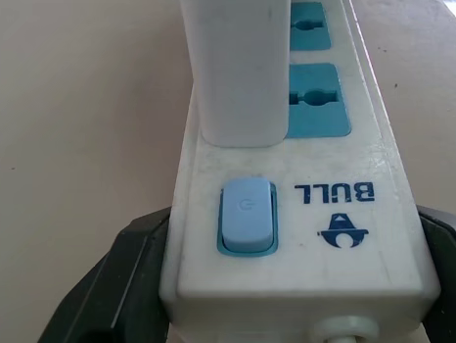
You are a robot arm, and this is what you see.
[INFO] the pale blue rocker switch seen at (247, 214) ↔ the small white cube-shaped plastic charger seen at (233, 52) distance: 0.036 m
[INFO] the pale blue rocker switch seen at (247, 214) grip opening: 0.011 m
